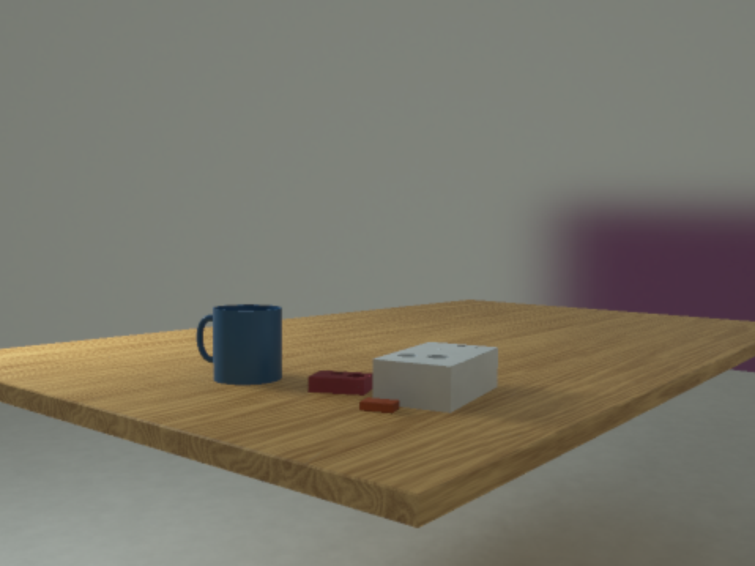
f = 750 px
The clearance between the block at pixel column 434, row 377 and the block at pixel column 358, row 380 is 0.032 meters.
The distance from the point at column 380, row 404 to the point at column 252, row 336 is 0.251 meters.
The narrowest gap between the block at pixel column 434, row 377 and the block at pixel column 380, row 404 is 0.014 meters.
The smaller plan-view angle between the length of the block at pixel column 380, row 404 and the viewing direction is 69°.
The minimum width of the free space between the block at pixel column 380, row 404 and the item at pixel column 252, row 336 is 0.203 meters.
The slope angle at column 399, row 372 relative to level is 90°.
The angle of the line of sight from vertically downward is 86°.
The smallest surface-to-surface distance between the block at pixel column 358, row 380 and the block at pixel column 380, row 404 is 0.065 meters.
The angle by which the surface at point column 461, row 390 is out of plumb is 0°.
